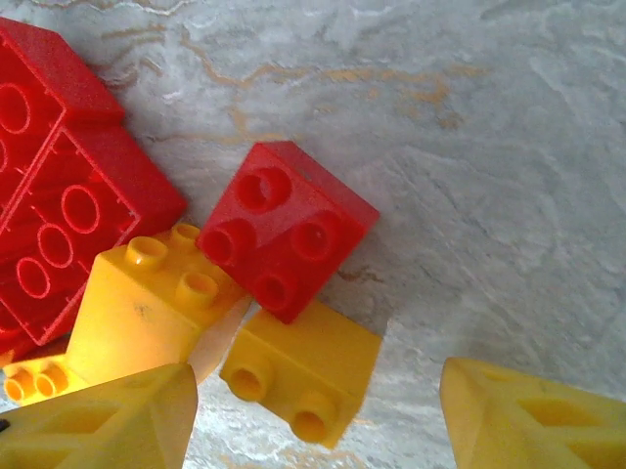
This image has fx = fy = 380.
1. Can you tell me how I should move the hand, sideways, vertically and forward or back, to get to the small red brick at pixel (289, 230), in centimetres? Round it.
left by 1, up by 4, forward by 1
2. Can you tell me how I should move the hand, sideways, vertically and forward or back, to get to the big red brick at pixel (59, 225), in centimetres? Round it.
left by 7, up by 3, forward by 3
3. Can you tell me how I should move the hand, sideways, vertically and forward or back, to get to the yellow brick at pixel (303, 376), in centimetres? Round it.
left by 0, up by 1, back by 1
